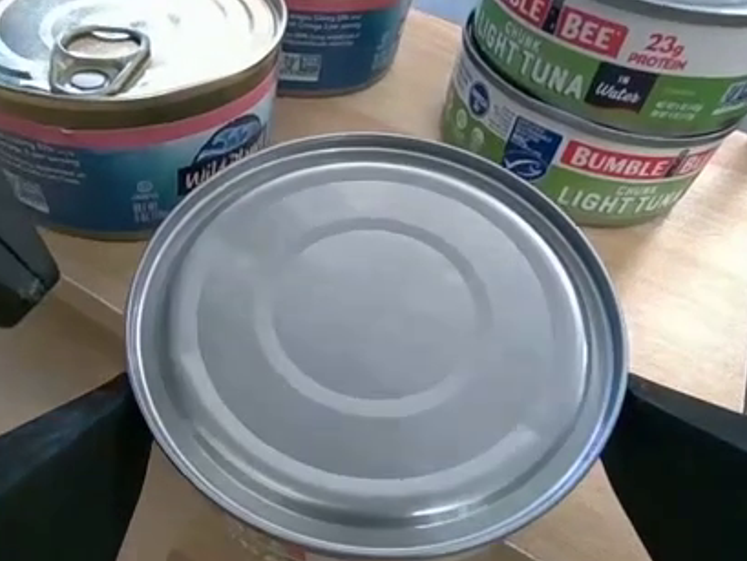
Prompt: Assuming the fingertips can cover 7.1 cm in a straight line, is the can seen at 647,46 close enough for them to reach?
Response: No.

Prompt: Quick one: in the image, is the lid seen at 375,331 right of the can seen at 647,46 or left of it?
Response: left

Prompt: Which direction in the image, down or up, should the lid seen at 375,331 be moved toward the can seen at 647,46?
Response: up

